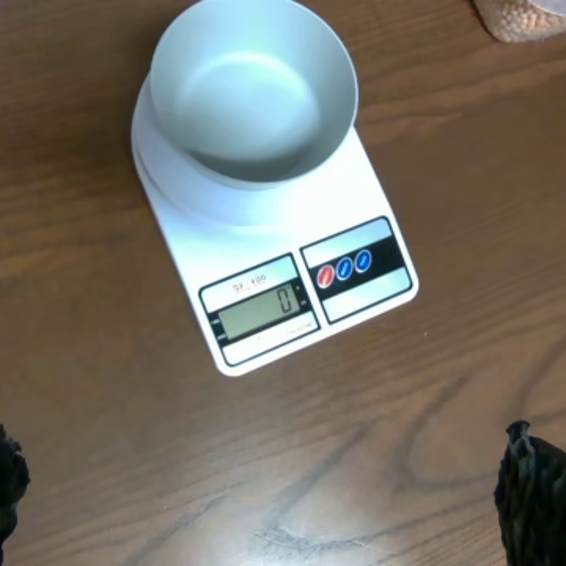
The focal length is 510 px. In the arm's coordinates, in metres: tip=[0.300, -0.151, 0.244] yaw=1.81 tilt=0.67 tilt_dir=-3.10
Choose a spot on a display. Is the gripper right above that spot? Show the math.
Display: at (272, 305)
Spot straight below the gripper: (206, 406)
Gap right in the picture ~ 0.041 m
Gap up in the picture ~ 0.066 m
Picture right, in the arm's axes = (cos(yaw), sin(yaw)) = (cos(1.81), sin(1.81)) = (-0.237, 0.972)
Picture up, in the arm's axes = (-sin(yaw), cos(yaw)) = (-0.972, -0.237)
Move = gap right * picture right + gap up * picture up = 0.041 * (-0.237, 0.972) + 0.066 * (-0.972, -0.237) = (-0.074, 0.024) m
Goal = tip + move = (0.300, -0.151) + (-0.074, 0.024) = (0.226, -0.127) m
Length of the move = sqrt((-0.074)**2 + 0.024**2) = 0.078 m
Lined up (within 0.02 m)? 0.078 >= 0.02, so no
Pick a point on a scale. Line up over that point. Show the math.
Scale: at (290, 257)
Spot straight below the gripper: (206, 406)
Gap right in the picture ~ 0.051 m
Gap up in the picture ~ 0.099 m
Picture right, in the arm's axes = (cos(yaw), sin(yaw)) = (cos(1.81), sin(1.81)) = (-0.237, 0.972)
Picture up, in the arm's axes = (-sin(yaw), cos(yaw)) = (-0.972, -0.237)
Move = gap right * picture right + gap up * picture up = 0.051 * (-0.237, 0.972) + 0.099 * (-0.972, -0.237) = (-0.108, 0.026) m
Goal = tip + move = (0.300, -0.151) + (-0.108, 0.026) = (0.192, -0.125) m
Length of the move = sqrt((-0.108)**2 + 0.026**2) = 0.111 m
Lined up to begin with (within 0.02 m)? 0.111 >= 0.02, so no
